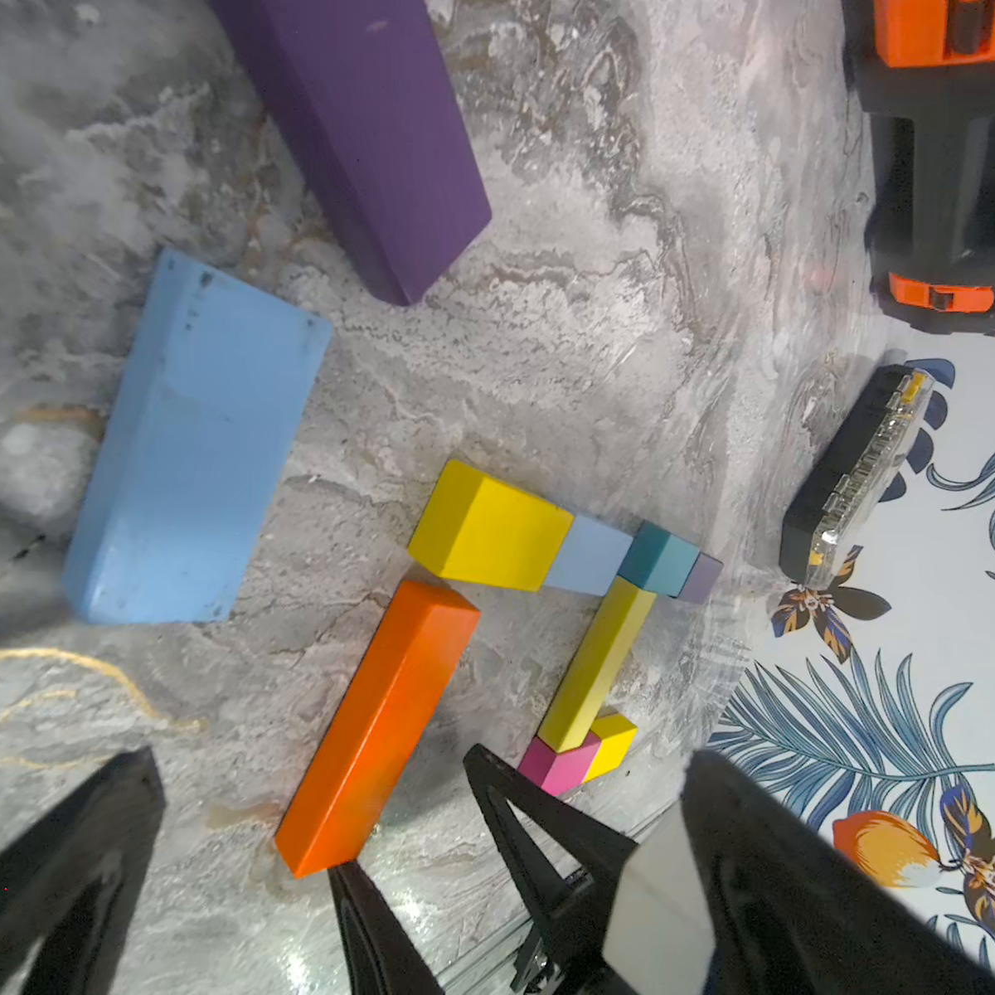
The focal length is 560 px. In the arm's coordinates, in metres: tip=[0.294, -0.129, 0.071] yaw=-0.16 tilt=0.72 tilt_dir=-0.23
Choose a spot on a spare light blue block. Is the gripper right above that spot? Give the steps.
Spare light blue block: pixel (188, 448)
Spot straight below the gripper: (254, 596)
Error right in the image ≈ -0.012 m
Error up in the image ≈ 0.048 m
Image right, in the arm's axes = (cos(yaw), sin(yaw)) = (cos(-0.16), sin(-0.16)) = (0.987, -0.159)
Image up, in the arm's axes = (-sin(yaw), cos(yaw)) = (0.159, 0.987)
Move = error right × image right + error up × image up = -0.012 × (0.987, -0.159) + 0.048 × (0.159, 0.987) = (-0.004, 0.049) m
Goal = tip + move = (0.294, -0.129) + (-0.004, 0.049) = (0.290, -0.080) m
Distance to move = √((-0.004)² + 0.049²) = 0.049 m
Lined up (within 0.02 m)? 0.049 ≥ 0.02, so no
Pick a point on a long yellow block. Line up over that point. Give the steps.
Long yellow block: pixel (597, 664)
Spot straight below the gripper: (254, 596)
Error right in the image ≈ 0.159 m
Error up in the image ≈ -0.124 m
Image right, in the arm's axes = (cos(yaw), sin(yaw)) = (cos(-0.16), sin(-0.16)) = (0.987, -0.159)
Image up, in the arm's axes = (-sin(yaw), cos(yaw)) = (0.159, 0.987)
Move = error right × image right + error up × image up = 0.159 × (0.987, -0.159) + (-0.124) × (0.159, 0.987) = (0.137, -0.148) m
Goal = tip + move = (0.294, -0.129) + (0.137, -0.148) = (0.431, -0.277) m
Distance to move = √(0.137² + (-0.148)²) = 0.202 m
Lined up already (within 0.02 m)? 0.202 ≥ 0.02, so no
